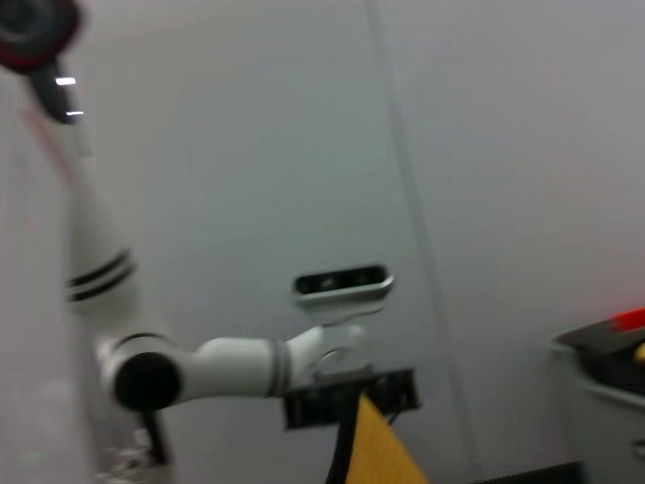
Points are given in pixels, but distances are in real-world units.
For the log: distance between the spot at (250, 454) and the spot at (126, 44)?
About 52.1 cm.
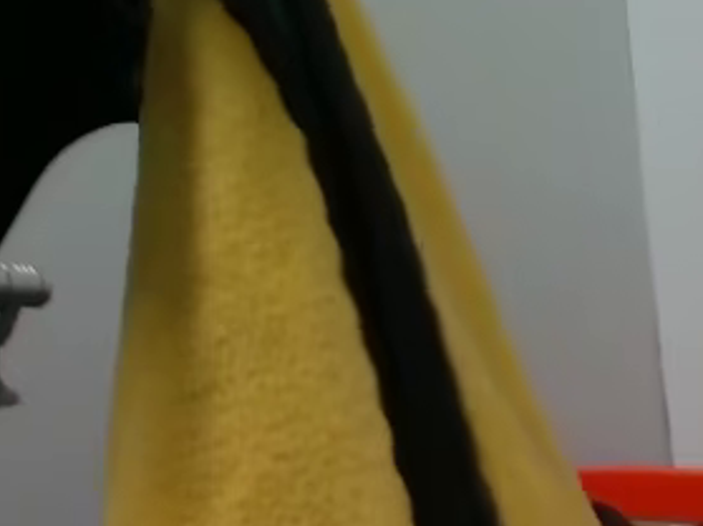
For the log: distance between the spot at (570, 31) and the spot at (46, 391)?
About 32.4 cm.
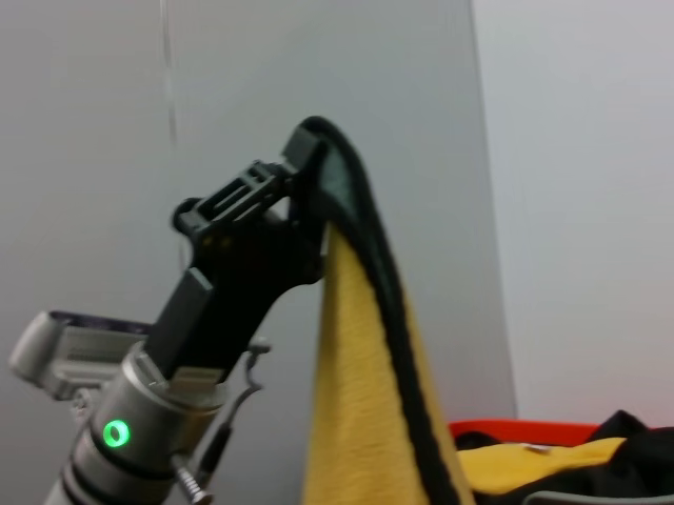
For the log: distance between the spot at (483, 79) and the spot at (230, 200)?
About 67.4 cm.
